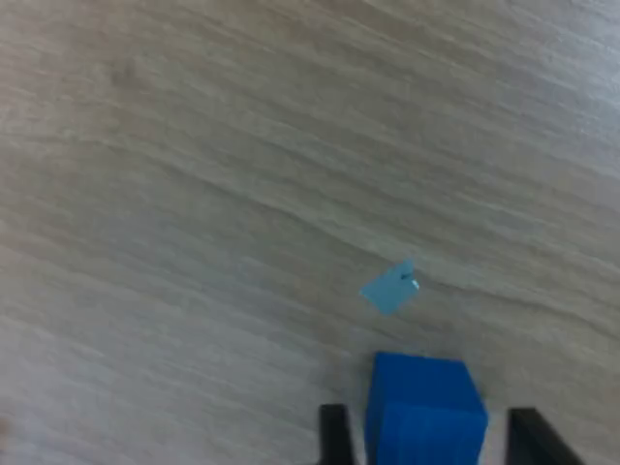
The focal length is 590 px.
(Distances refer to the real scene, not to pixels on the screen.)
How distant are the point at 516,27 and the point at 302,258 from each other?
0.077m

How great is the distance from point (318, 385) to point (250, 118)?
0.255 feet

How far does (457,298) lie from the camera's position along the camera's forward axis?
16.1cm

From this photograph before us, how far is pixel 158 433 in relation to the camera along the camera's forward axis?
178 mm

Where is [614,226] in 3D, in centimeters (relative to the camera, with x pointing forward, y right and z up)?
(15.4, 7.8, 0.2)

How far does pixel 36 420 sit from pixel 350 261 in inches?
4.17

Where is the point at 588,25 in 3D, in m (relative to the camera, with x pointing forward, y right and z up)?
(0.140, 0.065, 0.049)

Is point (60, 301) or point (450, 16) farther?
point (60, 301)

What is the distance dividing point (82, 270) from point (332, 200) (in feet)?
0.233

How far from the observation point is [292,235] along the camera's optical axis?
0.517 ft

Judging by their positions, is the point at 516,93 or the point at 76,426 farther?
the point at 76,426

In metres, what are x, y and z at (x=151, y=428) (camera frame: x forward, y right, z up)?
(0.177, -0.047, -0.058)

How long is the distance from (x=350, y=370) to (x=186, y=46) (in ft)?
0.319

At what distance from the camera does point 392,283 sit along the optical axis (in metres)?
0.160

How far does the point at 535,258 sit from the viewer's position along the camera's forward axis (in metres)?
0.157

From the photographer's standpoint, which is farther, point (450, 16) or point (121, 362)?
point (121, 362)

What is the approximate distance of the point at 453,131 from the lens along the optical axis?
0.485 feet

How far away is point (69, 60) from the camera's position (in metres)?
0.146

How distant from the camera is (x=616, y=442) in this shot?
17.3cm

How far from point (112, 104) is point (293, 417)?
0.329 ft

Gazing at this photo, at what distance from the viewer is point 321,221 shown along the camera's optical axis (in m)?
0.156
